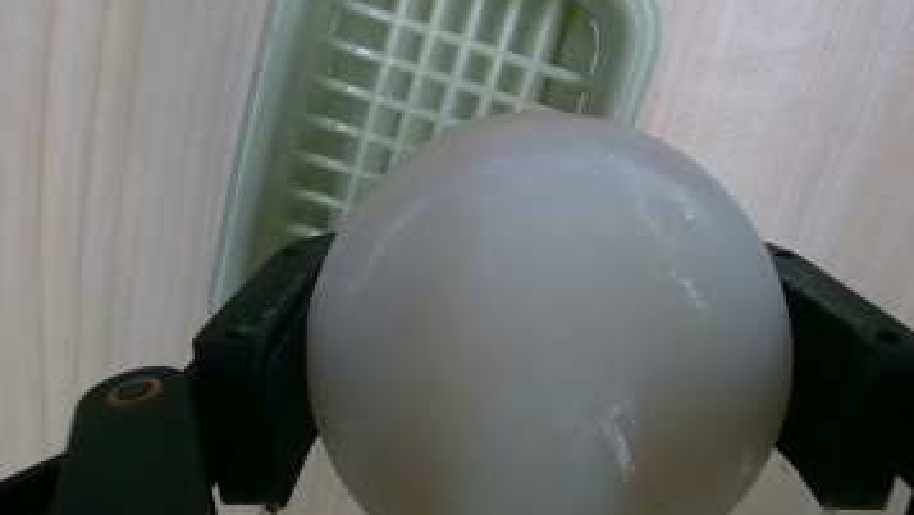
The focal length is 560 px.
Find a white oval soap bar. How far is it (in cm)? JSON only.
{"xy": [551, 331], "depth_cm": 6.8}
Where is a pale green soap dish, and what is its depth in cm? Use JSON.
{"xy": [441, 26], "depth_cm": 13.9}
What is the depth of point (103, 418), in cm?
6.1
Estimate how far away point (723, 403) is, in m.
0.071
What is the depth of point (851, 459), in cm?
6.9
